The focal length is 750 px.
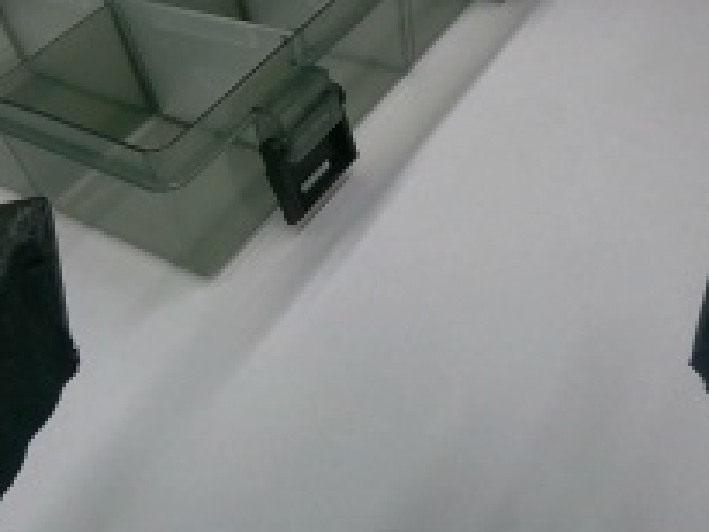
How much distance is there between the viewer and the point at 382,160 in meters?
0.21

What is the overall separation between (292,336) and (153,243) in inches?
1.79

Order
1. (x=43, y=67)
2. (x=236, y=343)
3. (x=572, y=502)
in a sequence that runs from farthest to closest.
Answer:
(x=43, y=67)
(x=236, y=343)
(x=572, y=502)

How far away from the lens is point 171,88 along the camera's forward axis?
218 millimetres

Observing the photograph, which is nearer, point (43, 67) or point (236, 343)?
point (236, 343)

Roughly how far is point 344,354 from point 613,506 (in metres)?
0.06

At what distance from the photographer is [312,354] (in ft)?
0.55

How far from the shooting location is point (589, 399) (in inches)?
5.86

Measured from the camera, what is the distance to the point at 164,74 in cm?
21.5

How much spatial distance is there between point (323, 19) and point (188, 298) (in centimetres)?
7.6

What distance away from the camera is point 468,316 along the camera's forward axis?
167 millimetres

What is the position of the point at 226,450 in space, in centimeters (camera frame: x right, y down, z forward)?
(-2.6, 3.8, 15.2)

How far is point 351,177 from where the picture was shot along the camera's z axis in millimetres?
204

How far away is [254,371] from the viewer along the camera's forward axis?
16.5cm

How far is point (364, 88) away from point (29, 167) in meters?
0.09

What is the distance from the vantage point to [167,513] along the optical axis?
0.473 ft

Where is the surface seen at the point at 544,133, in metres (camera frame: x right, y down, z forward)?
(0.052, -0.036, 0.206)

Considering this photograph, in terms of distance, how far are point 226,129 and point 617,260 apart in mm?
93

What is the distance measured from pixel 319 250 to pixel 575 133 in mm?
77

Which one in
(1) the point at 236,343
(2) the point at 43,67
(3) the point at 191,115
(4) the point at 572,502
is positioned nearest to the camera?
(4) the point at 572,502

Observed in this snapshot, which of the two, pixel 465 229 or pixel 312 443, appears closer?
pixel 312 443

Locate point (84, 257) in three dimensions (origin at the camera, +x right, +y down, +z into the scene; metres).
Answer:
(-0.072, -0.002, 0.197)

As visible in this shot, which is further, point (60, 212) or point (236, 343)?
point (60, 212)
